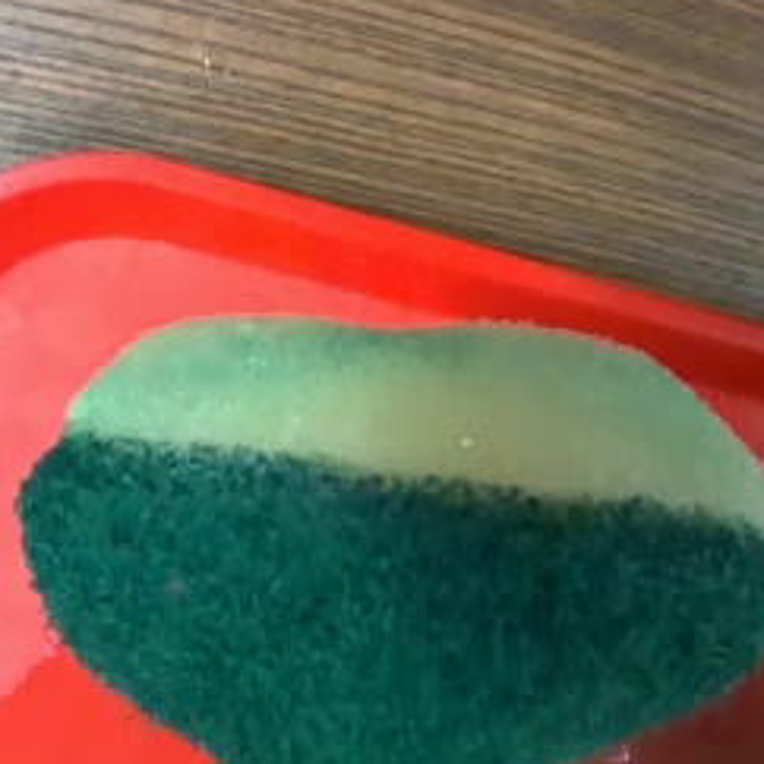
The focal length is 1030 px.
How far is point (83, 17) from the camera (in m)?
0.187
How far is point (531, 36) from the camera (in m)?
0.199
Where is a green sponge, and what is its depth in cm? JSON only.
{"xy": [408, 547], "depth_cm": 6.7}
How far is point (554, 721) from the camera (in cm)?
7.1
